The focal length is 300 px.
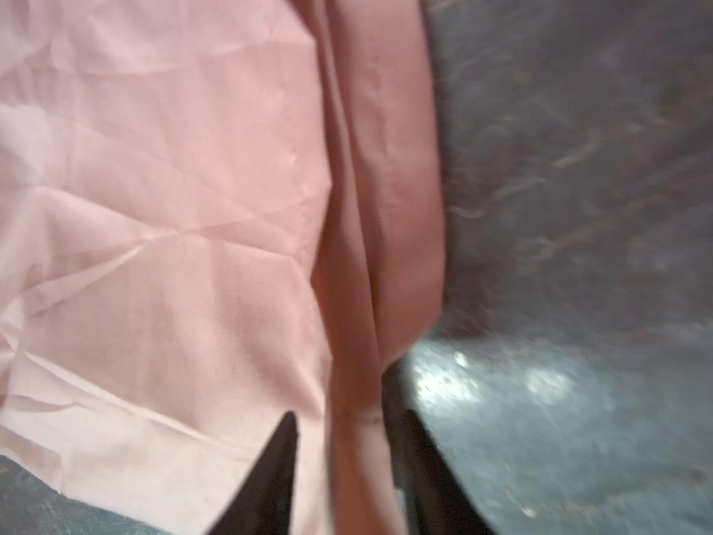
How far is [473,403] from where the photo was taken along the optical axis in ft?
0.412

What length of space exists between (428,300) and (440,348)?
0.066 ft

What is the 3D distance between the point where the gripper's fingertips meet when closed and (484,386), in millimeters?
62

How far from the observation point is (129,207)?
13.0 cm

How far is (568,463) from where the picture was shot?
11.9cm

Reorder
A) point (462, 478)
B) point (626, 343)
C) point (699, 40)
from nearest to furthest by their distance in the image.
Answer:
1. point (699, 40)
2. point (626, 343)
3. point (462, 478)

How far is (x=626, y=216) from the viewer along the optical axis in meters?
0.098

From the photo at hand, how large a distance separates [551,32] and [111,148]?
0.563ft

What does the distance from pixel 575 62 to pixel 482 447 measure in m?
0.134

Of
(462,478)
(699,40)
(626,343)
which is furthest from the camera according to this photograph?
(462,478)

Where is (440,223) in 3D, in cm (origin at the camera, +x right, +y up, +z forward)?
(3.2, 1.6, 11.4)

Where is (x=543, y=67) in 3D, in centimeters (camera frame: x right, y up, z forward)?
(5.9, 5.9, 9.6)

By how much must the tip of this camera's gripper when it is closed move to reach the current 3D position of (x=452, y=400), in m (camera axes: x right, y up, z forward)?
(0.045, -0.003, 0.032)

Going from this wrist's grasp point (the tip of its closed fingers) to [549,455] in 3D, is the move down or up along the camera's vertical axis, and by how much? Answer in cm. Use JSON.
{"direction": "down", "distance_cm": 2.0}

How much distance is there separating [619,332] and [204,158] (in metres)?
0.161

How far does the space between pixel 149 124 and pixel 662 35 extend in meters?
0.175

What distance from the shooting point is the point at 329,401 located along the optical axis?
0.426ft

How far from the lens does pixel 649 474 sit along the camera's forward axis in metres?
0.111

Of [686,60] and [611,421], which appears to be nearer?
[686,60]

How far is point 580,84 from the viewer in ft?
0.309

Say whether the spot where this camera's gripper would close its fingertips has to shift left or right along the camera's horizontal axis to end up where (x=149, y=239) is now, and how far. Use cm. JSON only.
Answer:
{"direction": "left", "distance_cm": 8.8}

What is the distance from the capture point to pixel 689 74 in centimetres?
8.7

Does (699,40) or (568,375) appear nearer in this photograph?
(699,40)

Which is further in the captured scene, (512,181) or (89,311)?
(89,311)

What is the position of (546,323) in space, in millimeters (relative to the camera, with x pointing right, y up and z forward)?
(68, -18, 111)

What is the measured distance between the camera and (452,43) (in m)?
0.101

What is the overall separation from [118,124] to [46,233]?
3.08 inches
